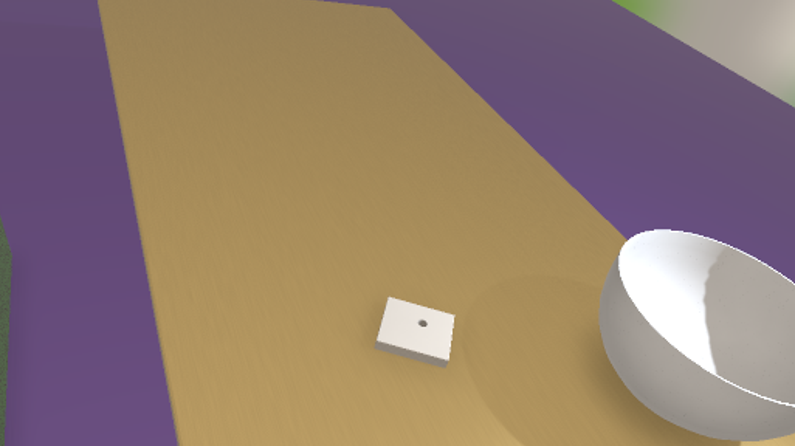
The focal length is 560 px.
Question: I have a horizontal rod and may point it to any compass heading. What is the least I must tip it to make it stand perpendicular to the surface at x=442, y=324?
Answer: 90 degrees

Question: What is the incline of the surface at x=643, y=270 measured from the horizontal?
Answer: 73 degrees

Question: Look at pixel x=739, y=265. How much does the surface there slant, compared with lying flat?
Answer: 88 degrees

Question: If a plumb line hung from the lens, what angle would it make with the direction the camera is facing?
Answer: 55 degrees

